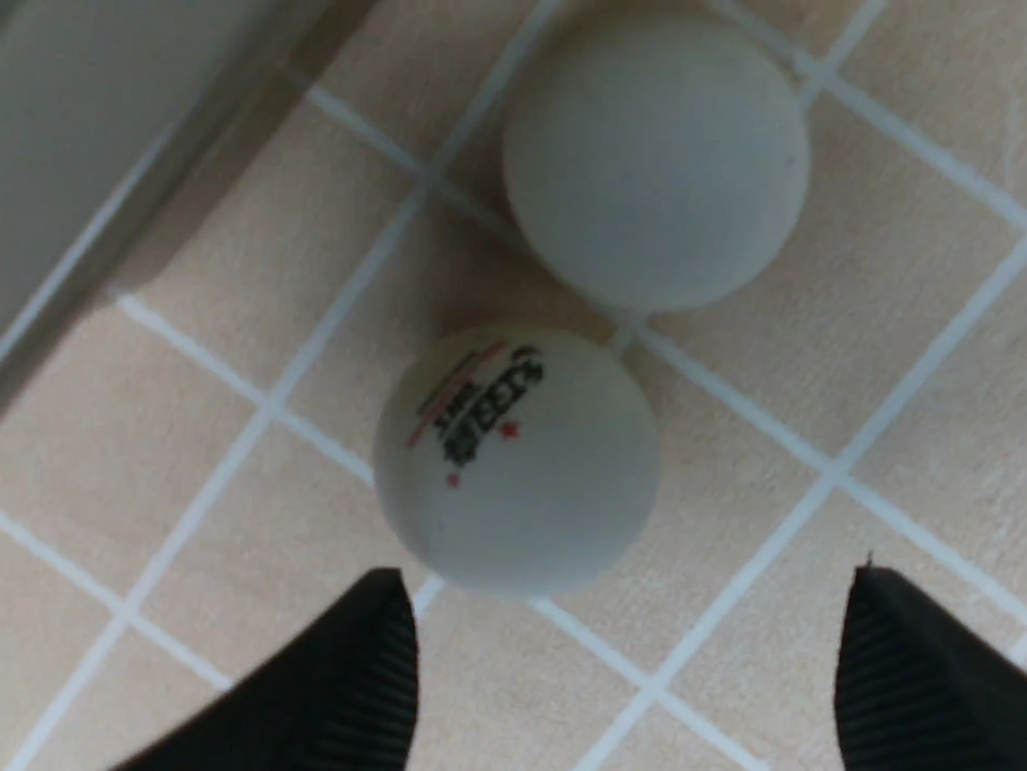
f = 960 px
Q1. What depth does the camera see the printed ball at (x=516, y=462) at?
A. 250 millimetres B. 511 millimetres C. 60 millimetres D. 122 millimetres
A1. D.

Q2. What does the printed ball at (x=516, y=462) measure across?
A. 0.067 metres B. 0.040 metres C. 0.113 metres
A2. B.

